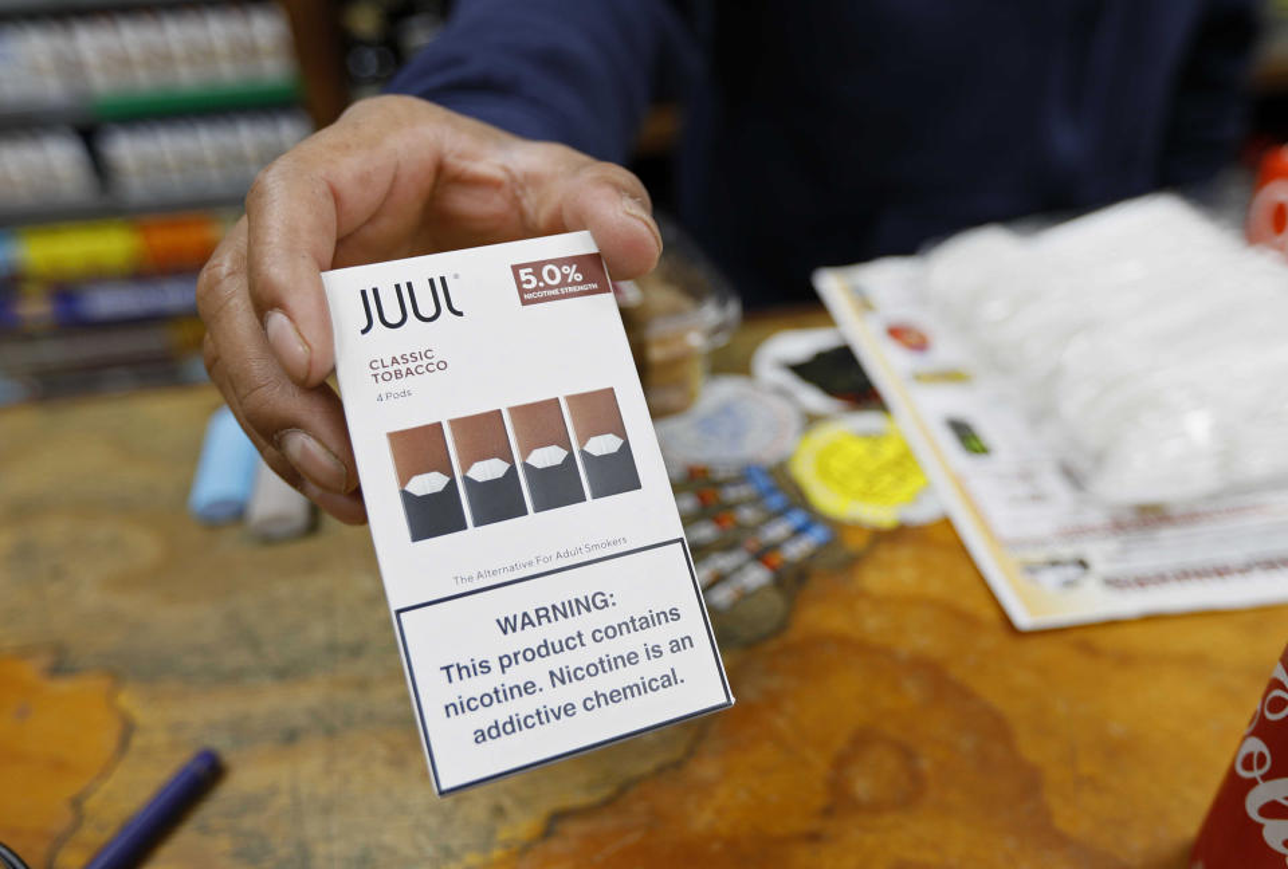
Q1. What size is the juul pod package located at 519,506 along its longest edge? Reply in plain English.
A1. The physical length of the juul pod package located at 519,506 comes to roughly 9.6cm.

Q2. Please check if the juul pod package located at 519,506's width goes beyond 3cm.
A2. Yep

